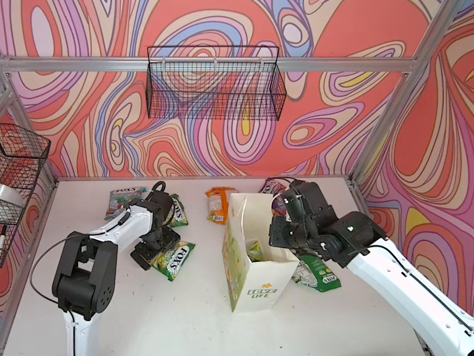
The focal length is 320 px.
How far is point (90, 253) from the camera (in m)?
0.58
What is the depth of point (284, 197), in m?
0.58
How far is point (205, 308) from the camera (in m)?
0.91
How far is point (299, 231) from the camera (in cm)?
60.5
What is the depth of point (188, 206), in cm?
113.8
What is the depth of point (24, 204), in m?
0.73
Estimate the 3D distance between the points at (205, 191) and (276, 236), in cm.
53.6
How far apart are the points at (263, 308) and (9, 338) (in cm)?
70.2
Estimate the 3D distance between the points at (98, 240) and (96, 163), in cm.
72.4
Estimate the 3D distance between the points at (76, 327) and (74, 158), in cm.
79.0
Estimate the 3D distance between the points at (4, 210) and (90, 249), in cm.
29.7
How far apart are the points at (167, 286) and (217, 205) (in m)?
0.33
